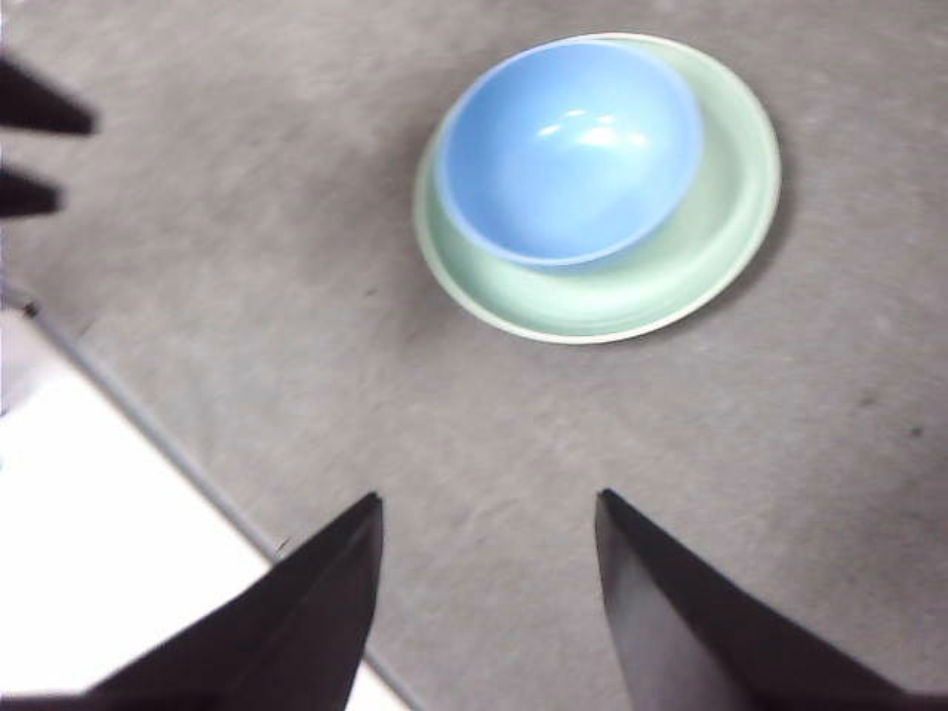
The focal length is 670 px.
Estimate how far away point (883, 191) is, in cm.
35.5
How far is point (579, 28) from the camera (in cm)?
44.7
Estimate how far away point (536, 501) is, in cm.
34.7
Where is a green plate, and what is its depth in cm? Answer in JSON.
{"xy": [624, 296], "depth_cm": 36.6}
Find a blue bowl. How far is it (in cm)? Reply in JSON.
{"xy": [568, 154], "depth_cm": 40.5}
